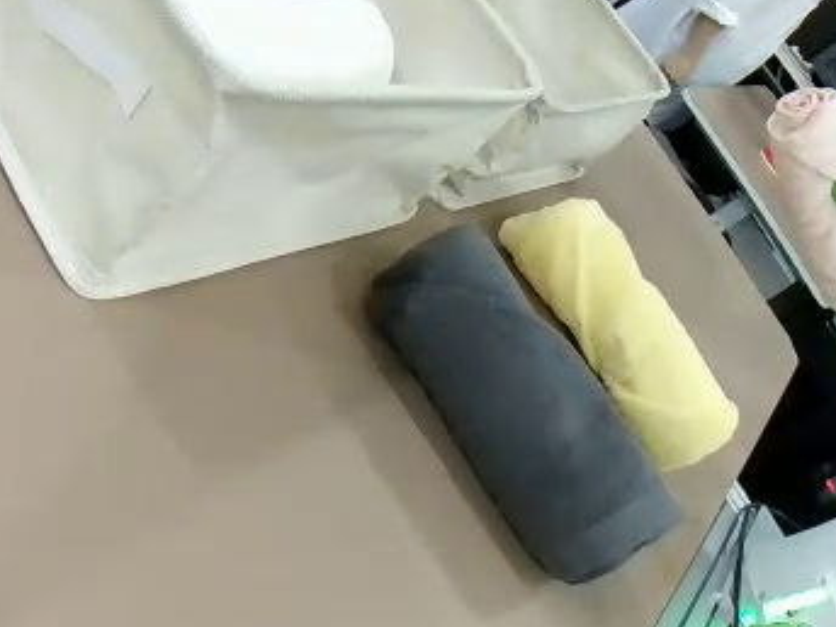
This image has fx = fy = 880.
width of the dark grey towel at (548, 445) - 8.3 centimeters
